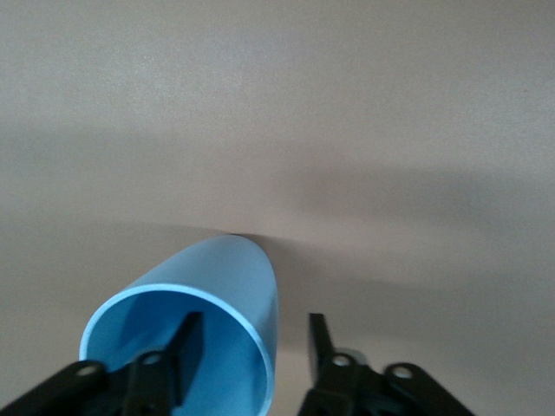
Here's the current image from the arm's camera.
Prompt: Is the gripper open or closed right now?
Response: Open

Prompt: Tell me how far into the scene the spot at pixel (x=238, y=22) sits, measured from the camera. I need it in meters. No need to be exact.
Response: 0.20 m

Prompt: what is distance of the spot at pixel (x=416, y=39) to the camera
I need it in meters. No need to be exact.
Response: 0.19 m

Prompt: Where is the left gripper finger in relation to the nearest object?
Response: At the mouth of the blue cup

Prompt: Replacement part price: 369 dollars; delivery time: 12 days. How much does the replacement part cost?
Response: 369 dollars

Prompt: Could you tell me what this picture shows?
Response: A light blue cup lies tipped over on a plain greyish surface, with the black fingers of a gripper reaching in from the bottom edge.

